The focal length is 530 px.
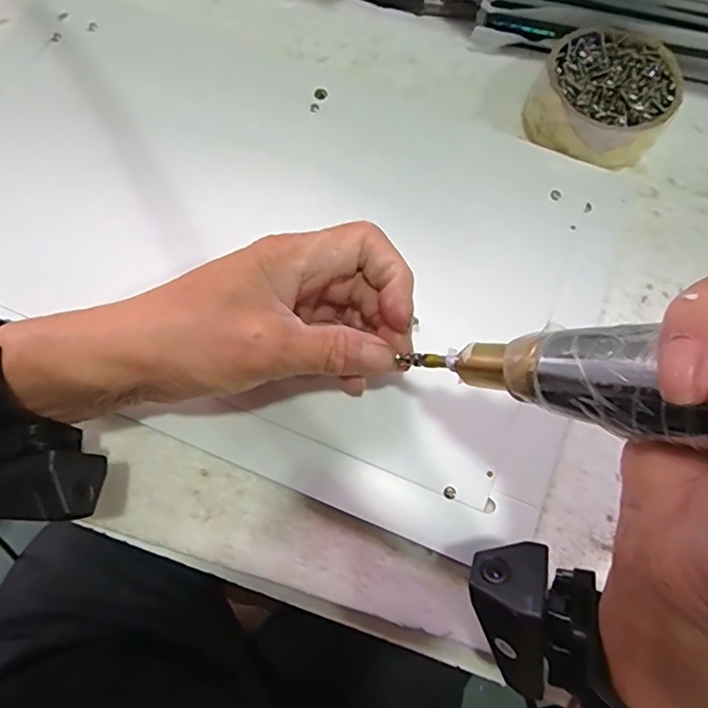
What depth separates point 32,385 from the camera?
23.1cm

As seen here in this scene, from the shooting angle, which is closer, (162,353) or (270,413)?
(162,353)

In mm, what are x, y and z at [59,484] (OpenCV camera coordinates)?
(-129, 57, 234)

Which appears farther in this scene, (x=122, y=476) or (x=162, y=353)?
(x=122, y=476)

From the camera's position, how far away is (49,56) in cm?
35.9

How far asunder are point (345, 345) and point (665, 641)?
0.525ft

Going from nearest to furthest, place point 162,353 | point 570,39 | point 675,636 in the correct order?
point 675,636 < point 162,353 < point 570,39

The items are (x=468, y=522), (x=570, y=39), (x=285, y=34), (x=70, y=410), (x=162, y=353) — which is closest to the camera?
(x=162, y=353)

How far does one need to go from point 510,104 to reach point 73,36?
302mm

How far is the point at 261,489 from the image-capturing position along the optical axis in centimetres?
29.4

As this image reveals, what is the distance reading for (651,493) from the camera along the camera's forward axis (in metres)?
0.151

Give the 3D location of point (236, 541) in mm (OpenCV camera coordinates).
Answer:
(-63, 101, 287)

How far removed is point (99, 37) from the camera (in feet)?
1.197

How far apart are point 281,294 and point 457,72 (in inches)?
9.62

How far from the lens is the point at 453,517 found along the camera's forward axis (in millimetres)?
280

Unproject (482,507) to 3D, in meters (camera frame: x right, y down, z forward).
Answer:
(0.068, 0.081, 0.281)

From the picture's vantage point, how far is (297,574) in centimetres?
28.4

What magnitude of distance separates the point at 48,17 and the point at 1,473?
313 millimetres

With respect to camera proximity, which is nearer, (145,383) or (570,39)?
(145,383)

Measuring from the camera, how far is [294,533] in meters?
0.288

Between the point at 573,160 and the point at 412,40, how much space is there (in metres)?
0.147

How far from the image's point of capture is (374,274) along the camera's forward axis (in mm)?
253

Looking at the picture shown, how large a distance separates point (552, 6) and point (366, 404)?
0.959ft
